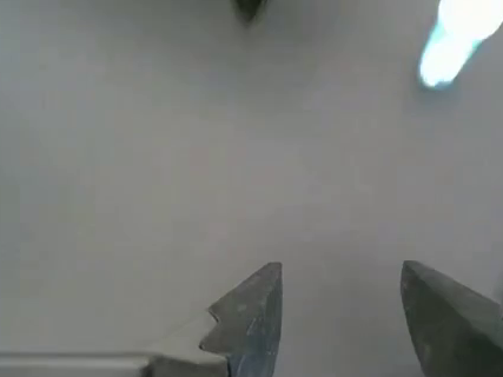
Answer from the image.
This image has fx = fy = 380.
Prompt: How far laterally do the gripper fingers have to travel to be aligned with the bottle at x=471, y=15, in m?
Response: Maybe 0.058 m right.

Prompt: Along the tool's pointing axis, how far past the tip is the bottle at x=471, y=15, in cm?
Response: About 7.9 cm.

